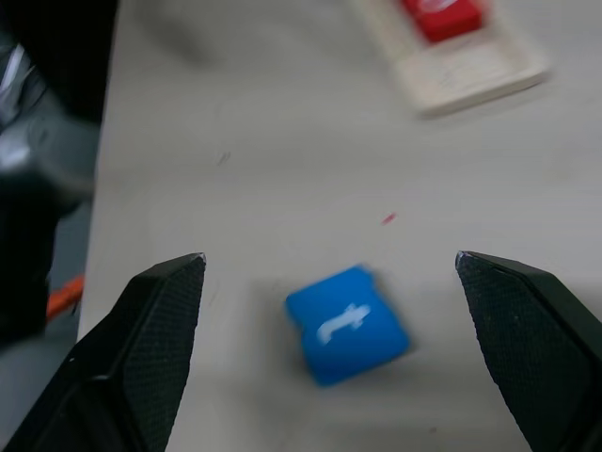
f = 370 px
The surface at (52, 190) and the surface at (306, 254): which one is nearer to the camera?
A) the surface at (306, 254)
B) the surface at (52, 190)
=> A)
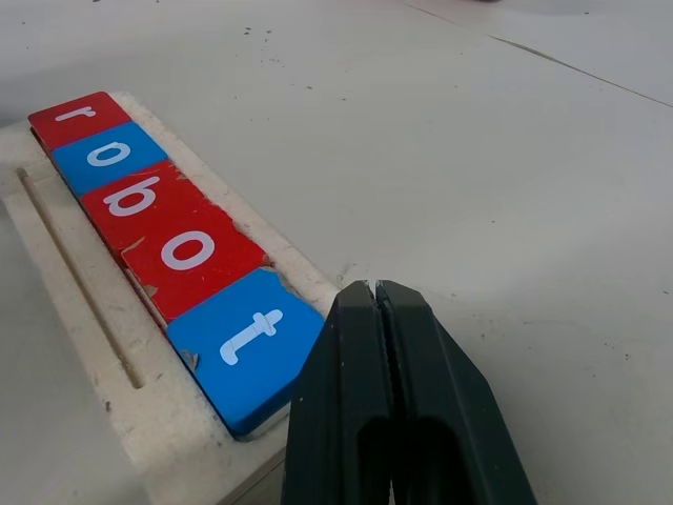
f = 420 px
The surface at (446, 35) and the surface at (170, 299): which one is nearer to the camera?
A) the surface at (446, 35)
B) the surface at (170, 299)
=> B)
